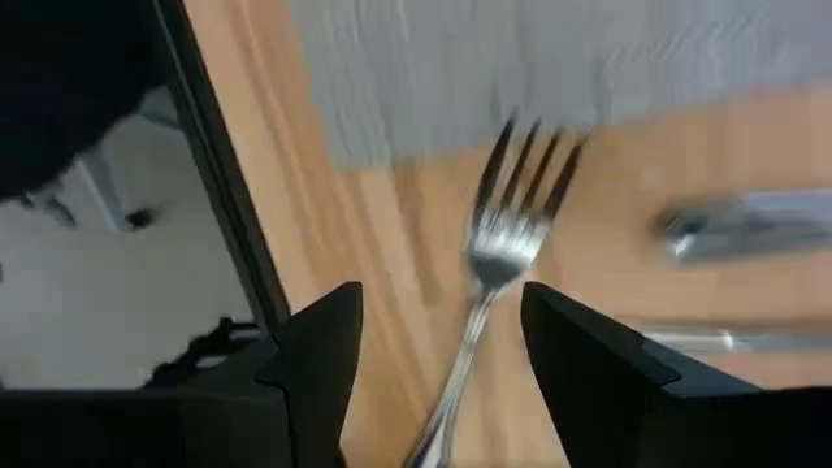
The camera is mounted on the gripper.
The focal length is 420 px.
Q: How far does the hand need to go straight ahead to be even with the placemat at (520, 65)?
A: ~0.057 m
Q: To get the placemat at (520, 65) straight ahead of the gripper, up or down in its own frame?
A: up
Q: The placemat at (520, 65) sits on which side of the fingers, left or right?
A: right
